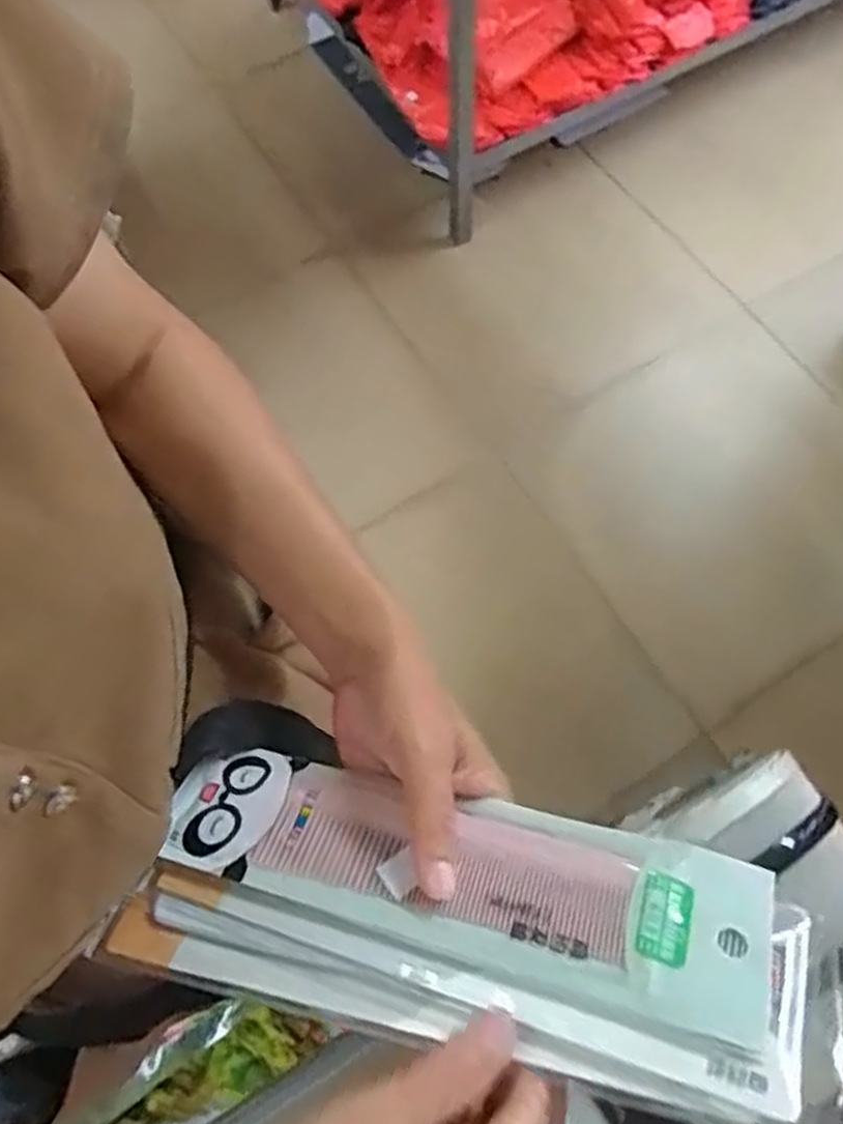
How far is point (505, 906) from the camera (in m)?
0.32
